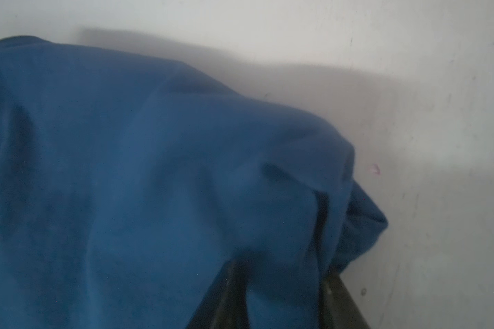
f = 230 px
Prompt: whats the distance to the blue cloth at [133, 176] from the gripper fingers
Roughly is fine. Use a full sentence.
Response: The separation between the fingertips and the blue cloth measures 66 mm.

